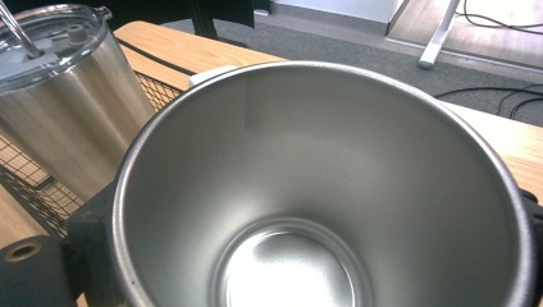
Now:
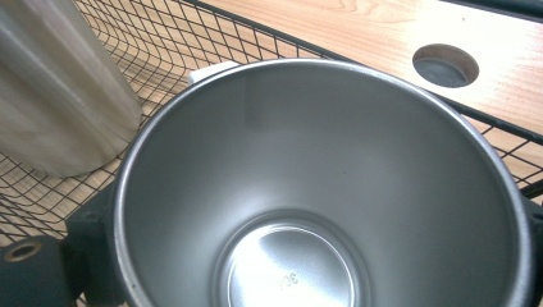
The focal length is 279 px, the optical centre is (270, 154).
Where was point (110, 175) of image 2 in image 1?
hidden
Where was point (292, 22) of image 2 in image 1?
hidden
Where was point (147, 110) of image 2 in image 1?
hidden
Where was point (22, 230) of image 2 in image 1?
hidden
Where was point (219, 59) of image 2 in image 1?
hidden
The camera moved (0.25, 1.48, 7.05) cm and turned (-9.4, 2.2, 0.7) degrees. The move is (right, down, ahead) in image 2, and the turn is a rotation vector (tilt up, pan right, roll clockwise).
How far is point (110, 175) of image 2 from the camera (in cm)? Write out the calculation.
Match in image 1: hidden, so can't triangulate
Estimated depth: about 19.0 cm
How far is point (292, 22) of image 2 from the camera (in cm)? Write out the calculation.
Match in image 1: hidden, so can't triangulate
Estimated depth: about 26.2 cm
